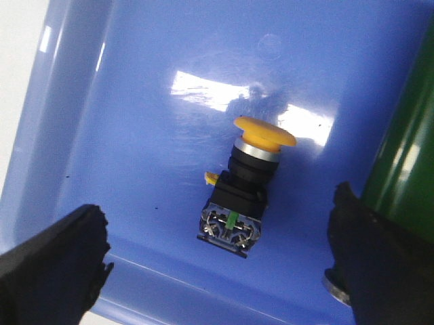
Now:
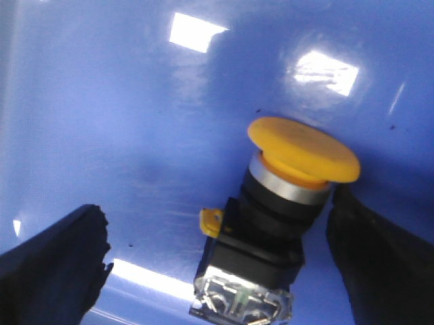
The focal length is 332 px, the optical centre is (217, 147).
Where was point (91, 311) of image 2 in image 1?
[124, 259]
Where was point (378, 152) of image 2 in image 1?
[311, 141]
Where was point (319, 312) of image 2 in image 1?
[282, 252]
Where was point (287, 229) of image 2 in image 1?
[257, 176]
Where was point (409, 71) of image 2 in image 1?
[326, 93]
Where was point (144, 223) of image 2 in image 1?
[166, 191]
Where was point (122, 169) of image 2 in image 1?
[154, 154]
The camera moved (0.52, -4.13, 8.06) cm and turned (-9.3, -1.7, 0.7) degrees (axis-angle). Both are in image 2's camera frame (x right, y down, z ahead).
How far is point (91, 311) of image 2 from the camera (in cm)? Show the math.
Same point in image 1: (124, 259)
Lens distortion: small
With the camera's turn undone = (124, 259) rotated by (9.3, 1.7, -0.7) degrees = (139, 202)
Parallax in y = 202 − 311 = -109 px
Pixels from centre = 202 − 147 = 55 px
Depth = (focal length × move down − pixels from centre × move ahead) ÷ parallax = (332 × (-4.13) − 55 × 8.06) ÷ (-109) = (-1371.16 − 443.3) ÷ (-109) = -1814.46 ÷ (-109) = 16.6 cm
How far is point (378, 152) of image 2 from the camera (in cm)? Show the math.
Same point in image 1: (311, 141)
Lens distortion: small
With the camera's turn undone = (311, 141) rotated by (9.3, 1.7, -0.7) degrees = (323, 85)
Parallax in y = 85 − 152 = -67 px
Pixels from centre = 85 − 147 = -62 px
Depth = (focal length × move down − pixels from centre × move ahead) ÷ parallax = (332 × (-4.13) − (-62) × 8.06) ÷ (-67) = (-1371.16 − (-499.72)) ÷ (-67) = -871.44 ÷ (-67) = 13.0 cm
